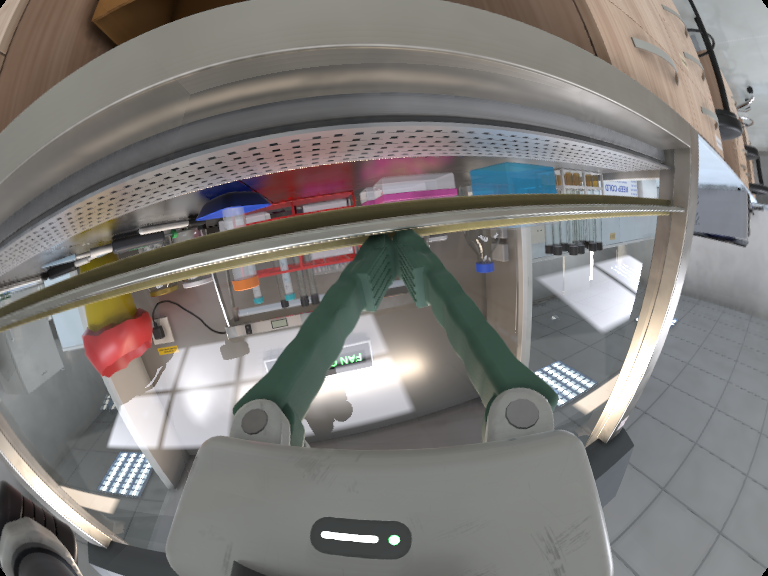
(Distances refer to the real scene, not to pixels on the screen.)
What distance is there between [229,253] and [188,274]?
2.14 inches

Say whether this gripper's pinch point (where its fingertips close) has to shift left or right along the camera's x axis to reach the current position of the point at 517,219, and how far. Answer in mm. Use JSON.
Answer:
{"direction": "right", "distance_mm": 100}

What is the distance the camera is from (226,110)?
145 mm

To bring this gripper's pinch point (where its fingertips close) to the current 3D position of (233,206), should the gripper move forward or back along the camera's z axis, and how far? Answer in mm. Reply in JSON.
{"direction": "forward", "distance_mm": 103}

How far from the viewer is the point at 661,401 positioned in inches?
61.27

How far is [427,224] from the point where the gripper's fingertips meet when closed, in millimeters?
29

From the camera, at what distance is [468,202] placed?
192 mm

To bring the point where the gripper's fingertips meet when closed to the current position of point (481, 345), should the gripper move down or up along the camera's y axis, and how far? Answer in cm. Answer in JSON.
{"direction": "down", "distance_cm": 4.1}

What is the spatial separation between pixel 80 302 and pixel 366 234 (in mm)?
234

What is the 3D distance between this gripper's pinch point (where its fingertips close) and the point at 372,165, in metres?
0.176

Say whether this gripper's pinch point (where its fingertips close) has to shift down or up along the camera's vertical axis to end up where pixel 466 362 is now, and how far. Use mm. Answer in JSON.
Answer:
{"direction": "down", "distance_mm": 50}

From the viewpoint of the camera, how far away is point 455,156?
29.6cm

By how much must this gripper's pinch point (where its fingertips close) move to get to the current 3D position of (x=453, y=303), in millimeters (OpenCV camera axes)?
(20, 28, -65)

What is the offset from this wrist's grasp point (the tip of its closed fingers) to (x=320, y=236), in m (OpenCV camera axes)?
(-0.040, -0.005, -0.031)

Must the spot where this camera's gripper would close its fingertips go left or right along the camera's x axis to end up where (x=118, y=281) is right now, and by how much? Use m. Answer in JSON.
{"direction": "left", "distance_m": 0.163}

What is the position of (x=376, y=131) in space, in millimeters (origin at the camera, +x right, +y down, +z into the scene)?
(-5, -110, 180)

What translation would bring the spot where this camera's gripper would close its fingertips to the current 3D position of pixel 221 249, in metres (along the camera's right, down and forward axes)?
(-0.092, 0.002, -0.042)

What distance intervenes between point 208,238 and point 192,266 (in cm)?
3.2

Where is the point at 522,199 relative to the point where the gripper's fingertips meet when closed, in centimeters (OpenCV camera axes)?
(10.4, -4.9, 2.8)

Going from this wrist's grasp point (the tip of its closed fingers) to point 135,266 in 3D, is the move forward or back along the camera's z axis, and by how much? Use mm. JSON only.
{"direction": "back", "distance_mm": 32}
